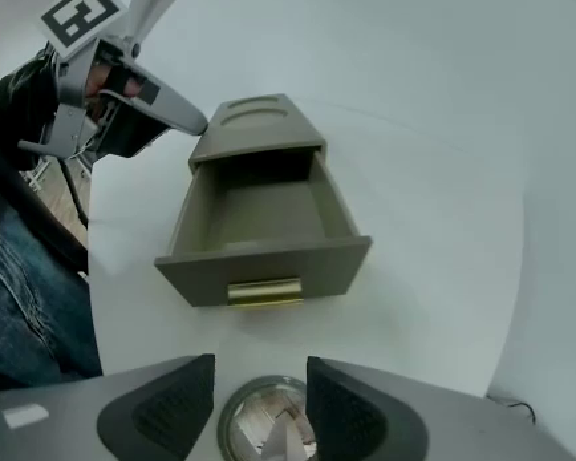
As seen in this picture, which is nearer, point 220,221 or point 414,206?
point 220,221

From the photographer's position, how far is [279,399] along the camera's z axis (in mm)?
97

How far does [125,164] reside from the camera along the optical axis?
0.352m

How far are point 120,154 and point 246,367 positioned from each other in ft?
0.790

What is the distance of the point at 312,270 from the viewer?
0.346 feet

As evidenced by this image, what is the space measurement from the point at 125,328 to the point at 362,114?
578 millimetres

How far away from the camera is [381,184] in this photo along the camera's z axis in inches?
9.56

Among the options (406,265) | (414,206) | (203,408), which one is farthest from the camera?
(414,206)

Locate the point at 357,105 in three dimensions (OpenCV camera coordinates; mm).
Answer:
(177, -311, 464)

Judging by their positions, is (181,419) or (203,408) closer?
(181,419)

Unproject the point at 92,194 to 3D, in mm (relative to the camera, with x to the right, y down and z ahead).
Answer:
(-361, -83, 273)

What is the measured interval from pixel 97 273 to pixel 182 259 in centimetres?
17.3

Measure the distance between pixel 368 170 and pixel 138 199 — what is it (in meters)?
0.322

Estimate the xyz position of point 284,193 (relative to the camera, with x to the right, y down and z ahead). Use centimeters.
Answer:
(-0.3, -3.6, 19.2)

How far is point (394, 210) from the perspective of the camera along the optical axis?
20.9 cm

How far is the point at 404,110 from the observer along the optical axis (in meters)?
0.386

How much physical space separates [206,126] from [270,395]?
0.242 metres

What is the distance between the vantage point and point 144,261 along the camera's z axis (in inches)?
6.59

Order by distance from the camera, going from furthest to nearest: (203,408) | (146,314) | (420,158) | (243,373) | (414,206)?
(420,158) > (414,206) > (146,314) > (243,373) > (203,408)

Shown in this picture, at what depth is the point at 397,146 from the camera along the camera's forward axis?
0.323 m

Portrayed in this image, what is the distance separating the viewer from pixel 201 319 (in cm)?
13.2

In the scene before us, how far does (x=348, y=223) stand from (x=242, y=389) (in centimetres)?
12.0

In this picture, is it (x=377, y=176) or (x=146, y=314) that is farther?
(x=377, y=176)
